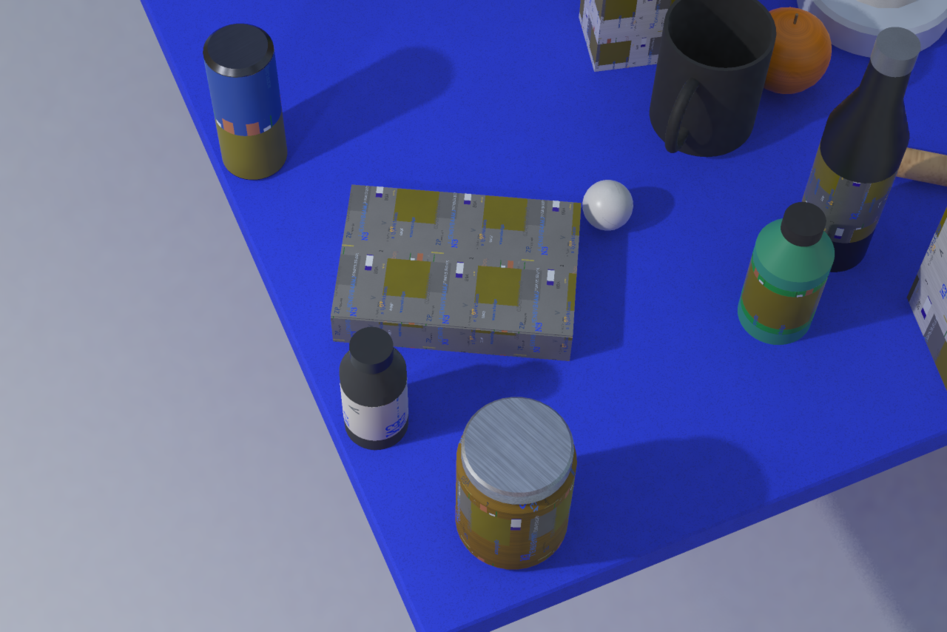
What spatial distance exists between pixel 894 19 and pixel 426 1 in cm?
40.0

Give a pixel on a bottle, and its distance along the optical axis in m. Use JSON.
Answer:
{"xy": [373, 390], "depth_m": 1.112}

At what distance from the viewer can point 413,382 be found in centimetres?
121.0

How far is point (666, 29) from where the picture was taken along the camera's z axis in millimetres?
1261

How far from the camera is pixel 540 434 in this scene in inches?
41.64

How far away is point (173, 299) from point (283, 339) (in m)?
0.15

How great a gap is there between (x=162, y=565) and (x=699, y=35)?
34.98 inches

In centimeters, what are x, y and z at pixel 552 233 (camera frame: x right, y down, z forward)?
(6.0, -6.3, 124.3)

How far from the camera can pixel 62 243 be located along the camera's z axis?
6.745 ft

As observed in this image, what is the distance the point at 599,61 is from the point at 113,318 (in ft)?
2.84

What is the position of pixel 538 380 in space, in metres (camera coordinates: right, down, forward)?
(0.049, 0.048, 1.213)

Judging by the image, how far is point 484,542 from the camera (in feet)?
3.61

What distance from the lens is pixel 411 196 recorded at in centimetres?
126.0

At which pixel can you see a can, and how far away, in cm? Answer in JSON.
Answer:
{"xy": [245, 100], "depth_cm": 122.1}

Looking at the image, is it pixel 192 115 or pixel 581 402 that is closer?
pixel 581 402

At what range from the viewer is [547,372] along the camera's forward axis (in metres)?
1.22

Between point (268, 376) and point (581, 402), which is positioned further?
point (268, 376)

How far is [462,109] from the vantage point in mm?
1352

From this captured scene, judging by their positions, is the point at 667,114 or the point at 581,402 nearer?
the point at 581,402
